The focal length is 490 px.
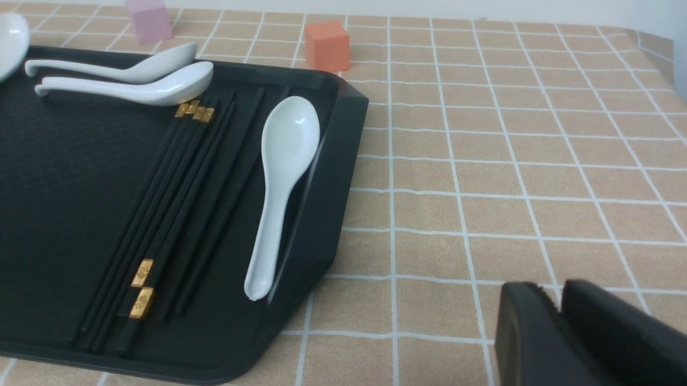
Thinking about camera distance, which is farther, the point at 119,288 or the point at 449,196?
the point at 449,196

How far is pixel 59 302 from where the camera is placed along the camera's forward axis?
279 millimetres

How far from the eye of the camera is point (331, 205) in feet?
0.966

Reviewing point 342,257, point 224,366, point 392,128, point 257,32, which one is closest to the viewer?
point 224,366

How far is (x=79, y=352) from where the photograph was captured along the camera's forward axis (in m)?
0.256

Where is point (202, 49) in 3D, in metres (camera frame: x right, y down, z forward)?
(-0.156, -0.157, 0.504)

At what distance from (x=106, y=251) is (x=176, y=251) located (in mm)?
43

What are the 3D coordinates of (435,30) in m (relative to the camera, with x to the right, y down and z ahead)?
(0.093, -0.196, 0.560)

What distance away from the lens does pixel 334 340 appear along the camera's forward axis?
270 millimetres

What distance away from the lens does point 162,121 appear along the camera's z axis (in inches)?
15.77

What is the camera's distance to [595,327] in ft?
0.302

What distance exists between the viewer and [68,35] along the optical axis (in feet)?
1.720

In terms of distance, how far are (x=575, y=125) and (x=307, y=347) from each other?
0.307 metres

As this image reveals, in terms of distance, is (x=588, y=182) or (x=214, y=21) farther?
(x=214, y=21)

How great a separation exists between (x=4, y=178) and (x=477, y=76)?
0.412 metres

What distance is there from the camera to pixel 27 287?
28.6 centimetres

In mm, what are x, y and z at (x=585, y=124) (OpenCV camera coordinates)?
(202, -68, 428)

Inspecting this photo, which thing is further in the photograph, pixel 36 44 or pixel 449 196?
pixel 36 44

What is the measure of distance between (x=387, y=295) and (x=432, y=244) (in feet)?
0.172

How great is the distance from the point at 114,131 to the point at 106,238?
0.380 ft

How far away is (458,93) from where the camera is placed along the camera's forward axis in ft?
1.513

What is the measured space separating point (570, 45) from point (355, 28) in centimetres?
23.9

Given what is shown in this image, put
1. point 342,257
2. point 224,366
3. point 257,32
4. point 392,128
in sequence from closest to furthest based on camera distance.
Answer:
1. point 224,366
2. point 342,257
3. point 392,128
4. point 257,32
